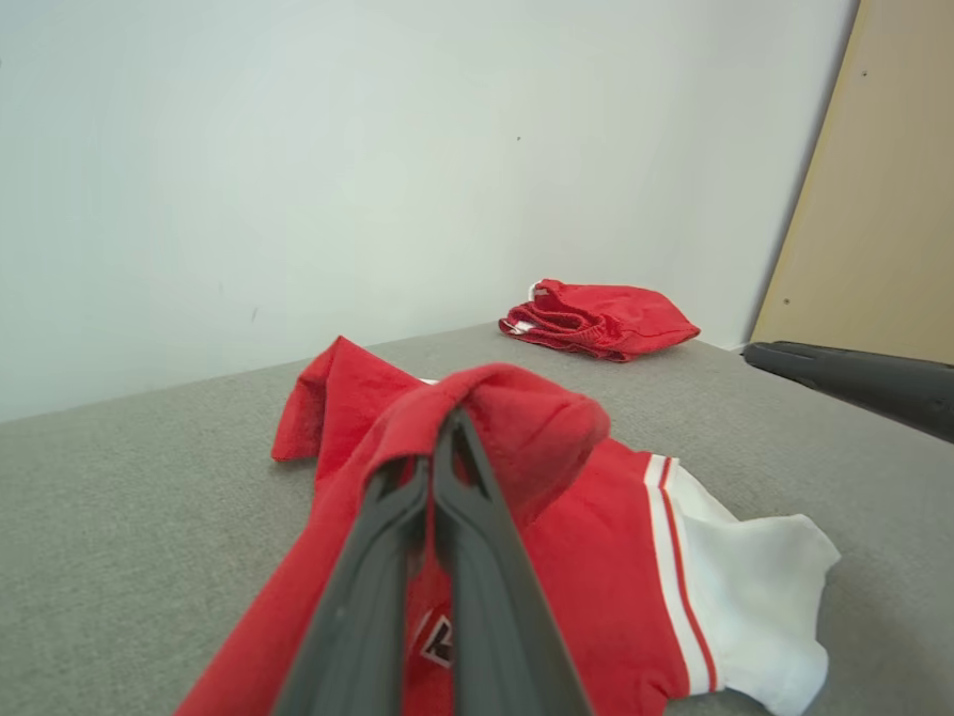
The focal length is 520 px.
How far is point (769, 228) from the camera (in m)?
1.137
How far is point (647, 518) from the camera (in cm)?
26.4
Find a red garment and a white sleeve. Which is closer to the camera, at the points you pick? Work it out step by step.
Red garment: at (610, 322), depth ≈ 46.3 cm
White sleeve: at (757, 562), depth ≈ 23.6 cm
Depths: 23.6 < 46.3
Answer: white sleeve
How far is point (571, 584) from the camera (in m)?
0.229
